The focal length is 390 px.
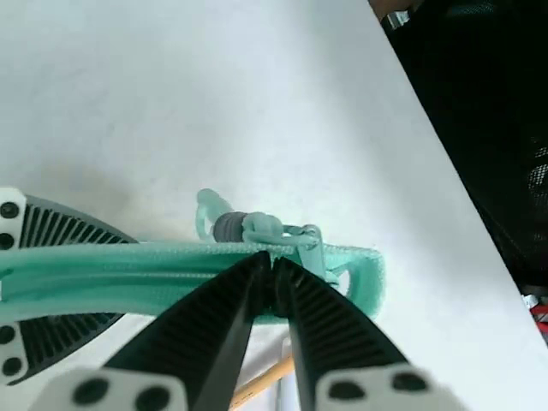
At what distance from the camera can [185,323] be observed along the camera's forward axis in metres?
0.097

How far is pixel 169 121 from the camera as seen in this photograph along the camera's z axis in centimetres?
29.3

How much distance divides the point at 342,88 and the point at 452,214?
16.0 centimetres

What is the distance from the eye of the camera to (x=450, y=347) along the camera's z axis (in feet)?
1.189

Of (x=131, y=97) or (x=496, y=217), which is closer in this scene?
(x=131, y=97)

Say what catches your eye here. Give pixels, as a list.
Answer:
- zip slider (229,228)

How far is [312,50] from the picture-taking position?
33.7 centimetres

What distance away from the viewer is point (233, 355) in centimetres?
10.3

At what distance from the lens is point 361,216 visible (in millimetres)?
341

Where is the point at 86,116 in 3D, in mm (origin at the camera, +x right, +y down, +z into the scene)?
(-138, -64, 274)

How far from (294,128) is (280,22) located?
0.297ft

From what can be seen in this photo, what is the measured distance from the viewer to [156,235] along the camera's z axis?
11.23 inches

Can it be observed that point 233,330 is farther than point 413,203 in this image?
No

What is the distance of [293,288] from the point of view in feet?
0.382

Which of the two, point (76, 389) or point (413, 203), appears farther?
point (413, 203)

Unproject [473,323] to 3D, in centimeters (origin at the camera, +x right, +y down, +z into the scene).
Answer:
(18.4, 11.3, 37.2)

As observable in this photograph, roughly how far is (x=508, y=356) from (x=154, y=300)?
38.3 cm
